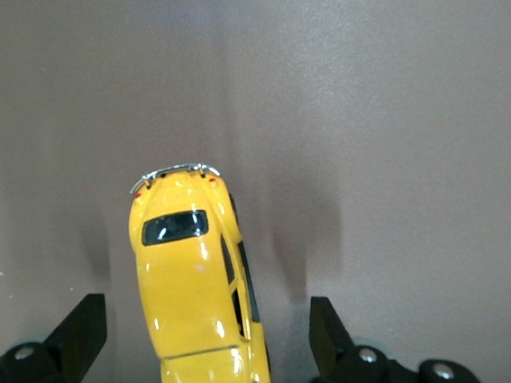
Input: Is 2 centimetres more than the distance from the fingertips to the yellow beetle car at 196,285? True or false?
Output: false
